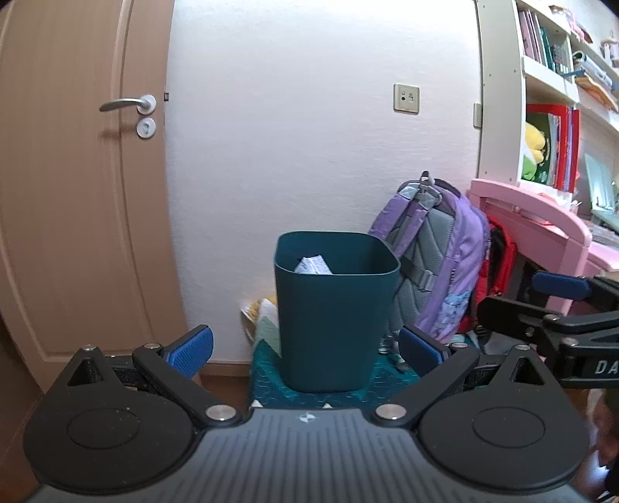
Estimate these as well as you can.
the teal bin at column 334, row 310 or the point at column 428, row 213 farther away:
The point at column 428, row 213.
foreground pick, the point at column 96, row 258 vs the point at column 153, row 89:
The point at column 153, row 89.
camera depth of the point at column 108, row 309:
75 cm.
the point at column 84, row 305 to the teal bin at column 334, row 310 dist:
79 cm.
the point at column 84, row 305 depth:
71 cm.
